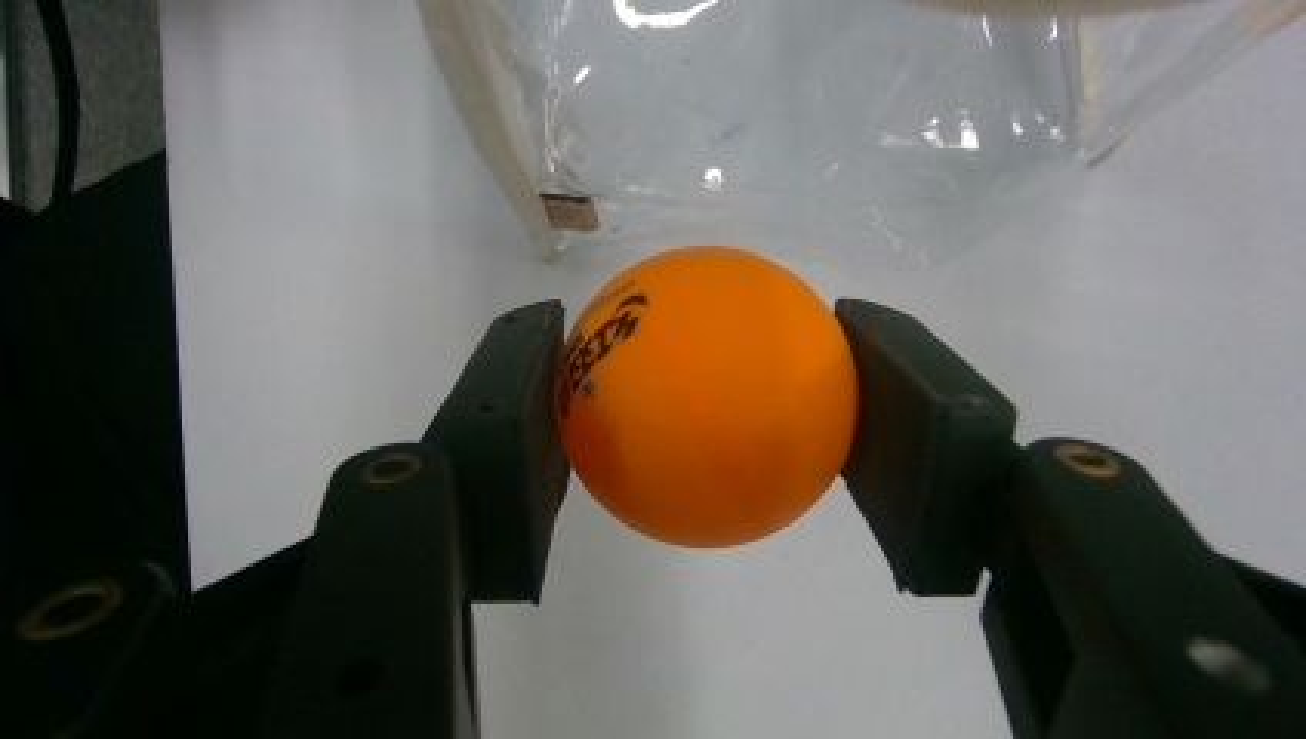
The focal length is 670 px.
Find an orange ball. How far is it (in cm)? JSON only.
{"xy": [703, 374], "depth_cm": 8.2}
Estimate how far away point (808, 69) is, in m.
0.277
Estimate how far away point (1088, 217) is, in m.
0.265
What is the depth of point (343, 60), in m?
0.294
